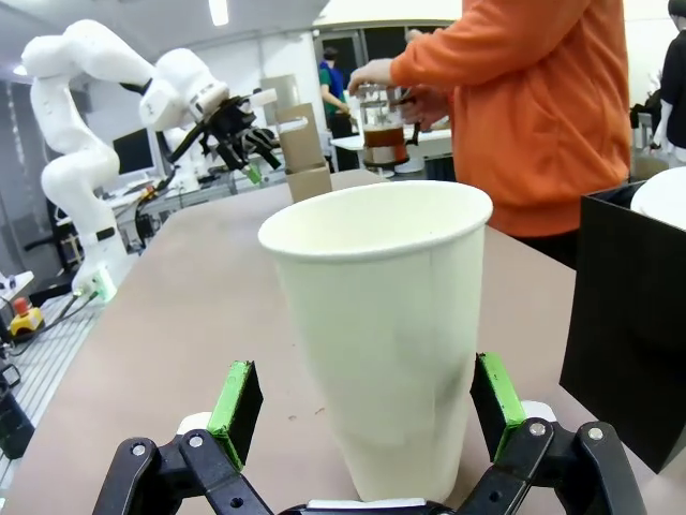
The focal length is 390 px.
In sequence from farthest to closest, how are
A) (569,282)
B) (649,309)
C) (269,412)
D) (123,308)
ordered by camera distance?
1. (123,308)
2. (569,282)
3. (269,412)
4. (649,309)

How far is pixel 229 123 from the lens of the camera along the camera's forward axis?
70.9 cm

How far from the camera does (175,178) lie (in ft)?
7.480

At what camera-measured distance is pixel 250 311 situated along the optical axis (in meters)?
0.442

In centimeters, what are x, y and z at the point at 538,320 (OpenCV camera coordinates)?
(18.1, 4.9, 32.9)

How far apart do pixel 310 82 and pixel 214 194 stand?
4.811 m

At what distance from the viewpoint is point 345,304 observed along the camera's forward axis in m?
0.115

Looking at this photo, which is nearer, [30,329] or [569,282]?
[569,282]

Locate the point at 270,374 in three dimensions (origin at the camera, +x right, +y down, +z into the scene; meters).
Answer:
(-0.063, 0.093, 0.326)

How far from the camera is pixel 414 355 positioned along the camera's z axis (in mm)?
123

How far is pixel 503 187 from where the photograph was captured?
543 millimetres

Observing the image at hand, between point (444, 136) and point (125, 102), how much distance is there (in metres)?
5.842

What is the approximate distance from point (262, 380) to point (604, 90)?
0.574 m

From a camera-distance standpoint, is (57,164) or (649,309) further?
(57,164)

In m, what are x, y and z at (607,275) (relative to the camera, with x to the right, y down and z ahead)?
(0.150, 0.004, 0.187)

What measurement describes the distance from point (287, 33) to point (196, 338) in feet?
22.602

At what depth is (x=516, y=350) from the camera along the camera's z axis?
11.73 inches

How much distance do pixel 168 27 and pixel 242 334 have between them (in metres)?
5.336

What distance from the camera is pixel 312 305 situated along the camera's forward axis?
0.397ft

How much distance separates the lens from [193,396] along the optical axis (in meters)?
0.312

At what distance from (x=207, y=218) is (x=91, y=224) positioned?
31.0cm

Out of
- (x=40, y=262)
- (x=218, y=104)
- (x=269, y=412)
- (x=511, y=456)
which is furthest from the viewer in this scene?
(x=40, y=262)

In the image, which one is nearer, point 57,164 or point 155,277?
point 155,277
